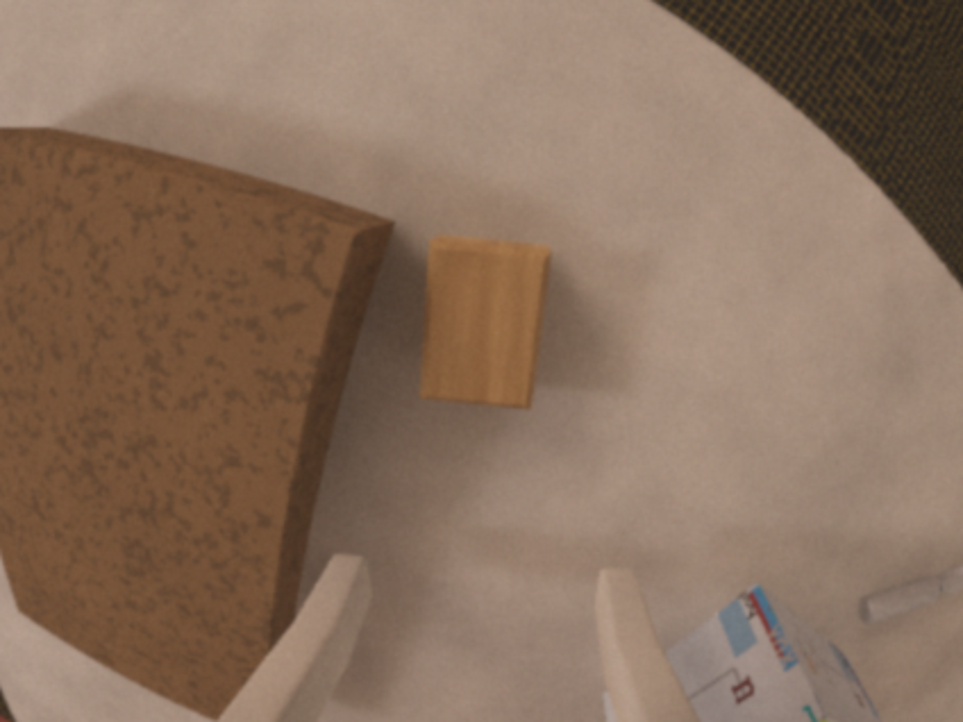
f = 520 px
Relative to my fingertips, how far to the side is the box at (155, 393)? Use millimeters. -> 75 mm left
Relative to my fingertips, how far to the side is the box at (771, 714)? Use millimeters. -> 84 mm right
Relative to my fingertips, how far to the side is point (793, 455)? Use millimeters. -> 93 mm right
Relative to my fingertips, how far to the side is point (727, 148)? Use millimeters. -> 61 mm right
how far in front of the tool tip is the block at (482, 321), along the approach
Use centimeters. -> about 0.6 cm
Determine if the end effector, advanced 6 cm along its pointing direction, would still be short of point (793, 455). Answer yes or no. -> no
